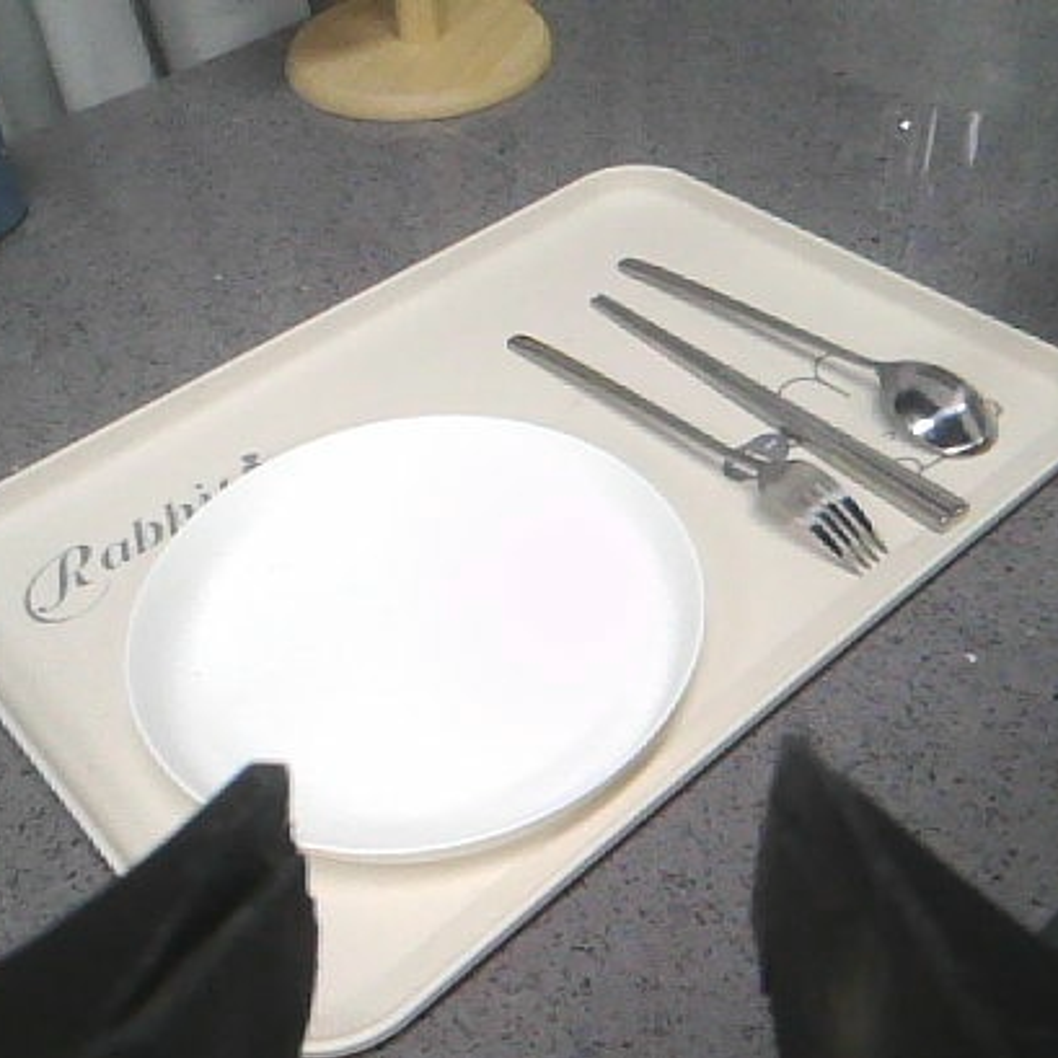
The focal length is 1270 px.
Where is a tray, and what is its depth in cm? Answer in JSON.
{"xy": [21, 580], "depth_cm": 45.0}
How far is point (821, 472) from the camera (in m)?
0.449
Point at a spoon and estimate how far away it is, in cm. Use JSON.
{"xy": [932, 402], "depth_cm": 47.5}
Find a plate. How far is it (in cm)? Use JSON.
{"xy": [435, 614], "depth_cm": 42.0}
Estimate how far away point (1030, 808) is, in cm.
36.1
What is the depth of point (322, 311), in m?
0.557
